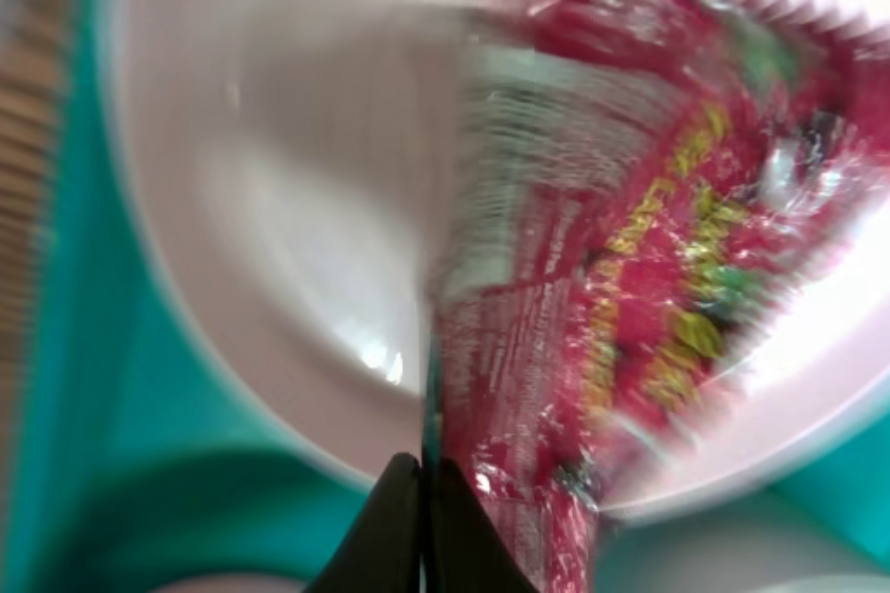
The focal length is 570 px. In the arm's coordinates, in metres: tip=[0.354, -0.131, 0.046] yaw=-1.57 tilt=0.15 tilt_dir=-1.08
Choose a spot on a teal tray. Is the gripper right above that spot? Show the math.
Teal tray: at (167, 491)
Going straight down, the gripper lands at: (395, 339)
Error right in the picture ≈ -0.063 m
Error up in the picture ≈ -0.046 m
Picture right, in the arm's axes = (cos(yaw), sin(yaw)) = (cos(-1.57), sin(-1.57)) = (0.001, -1.000)
Picture up, in the arm's axes = (-sin(yaw), cos(yaw)) = (1.000, 0.001)
Move = error right * picture right + error up * picture up = -0.063 * (0.001, -1.000) + (-0.046) * (1.000, 0.001) = (-0.046, 0.063) m
New position = tip + move = (0.354, -0.131) + (-0.046, 0.063) = (0.308, -0.068) m
Length of the move = sqrt((-0.046)^2 + 0.063^2) = 0.078 m
Lined up (within 0.02 m)? 0.078 >= 0.02, so no
